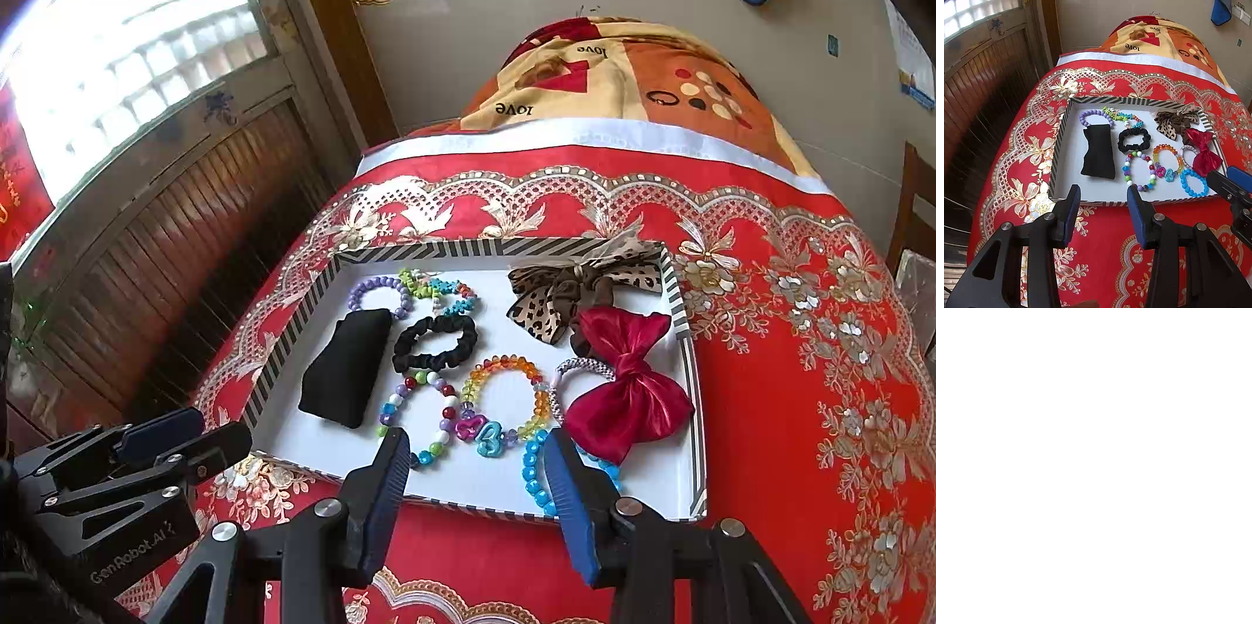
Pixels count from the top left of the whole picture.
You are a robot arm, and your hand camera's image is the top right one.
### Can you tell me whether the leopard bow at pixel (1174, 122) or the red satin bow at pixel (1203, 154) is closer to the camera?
red satin bow

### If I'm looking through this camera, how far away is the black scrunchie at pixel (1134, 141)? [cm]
28.0

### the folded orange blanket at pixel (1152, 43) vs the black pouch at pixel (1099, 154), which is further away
folded orange blanket

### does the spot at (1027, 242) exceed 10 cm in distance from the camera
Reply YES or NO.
NO

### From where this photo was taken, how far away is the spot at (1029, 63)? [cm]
48.9

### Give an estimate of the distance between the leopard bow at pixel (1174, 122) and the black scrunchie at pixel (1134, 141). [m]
0.102

